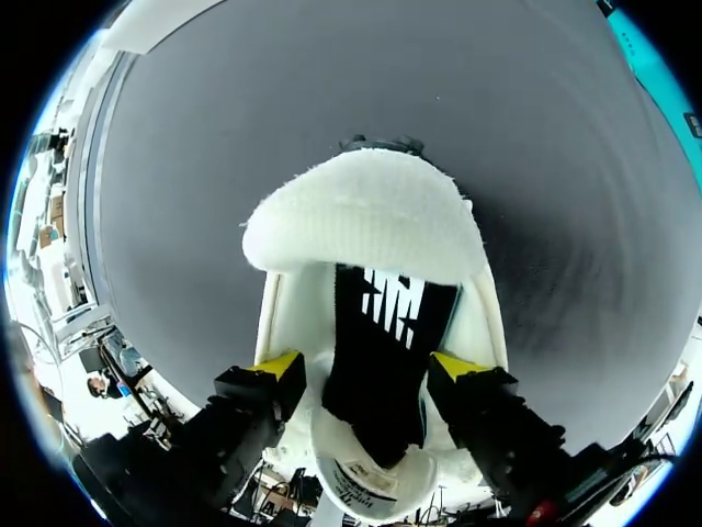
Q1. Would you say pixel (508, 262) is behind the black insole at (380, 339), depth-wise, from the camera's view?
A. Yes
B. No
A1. A.

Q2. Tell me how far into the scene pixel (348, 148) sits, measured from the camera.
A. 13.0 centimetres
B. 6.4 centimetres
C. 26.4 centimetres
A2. A.

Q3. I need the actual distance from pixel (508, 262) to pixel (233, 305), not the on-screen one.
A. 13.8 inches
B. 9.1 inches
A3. B.

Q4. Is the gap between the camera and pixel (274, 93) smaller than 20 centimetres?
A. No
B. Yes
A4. B.

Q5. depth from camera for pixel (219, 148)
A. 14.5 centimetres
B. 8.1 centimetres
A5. A.

